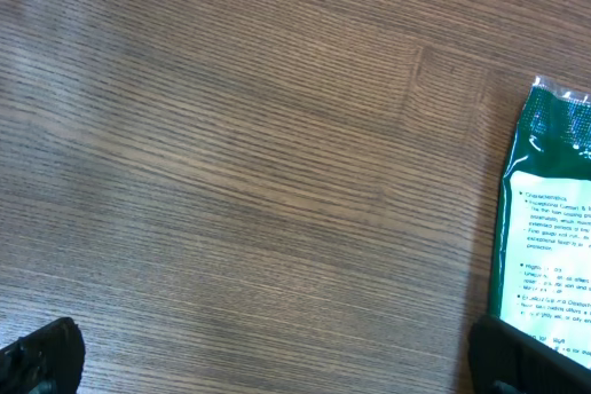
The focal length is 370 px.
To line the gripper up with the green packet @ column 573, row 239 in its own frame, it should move 145 millimeters right and 21 millimeters down.
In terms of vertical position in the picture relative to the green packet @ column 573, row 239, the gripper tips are further down.
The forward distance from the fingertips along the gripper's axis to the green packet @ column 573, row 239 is 83 millimeters.
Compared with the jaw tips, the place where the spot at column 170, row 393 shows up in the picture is lower.
